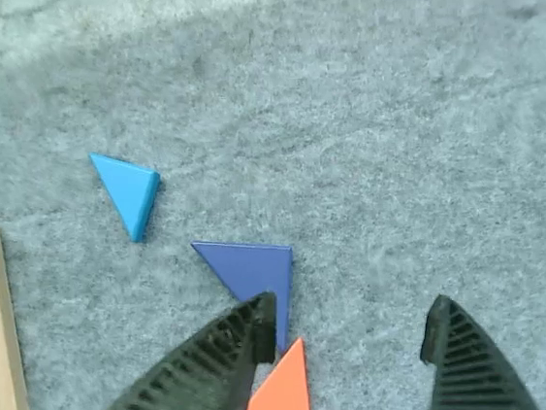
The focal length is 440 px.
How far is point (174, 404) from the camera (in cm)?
8.4
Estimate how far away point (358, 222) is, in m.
0.209
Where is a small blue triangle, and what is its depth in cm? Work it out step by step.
Pixel: (132, 184)
Opposite edges: (110, 198), (158, 175)
Span in pixels = √((158 − 110)² + (198 − 175)²) = 53 px
Real span ≈ 2.4 cm
Distance = focal length × real span ÷ span in pixels = 440 × 2.4 ÷ 53 = 19.9 cm
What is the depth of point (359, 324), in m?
0.205
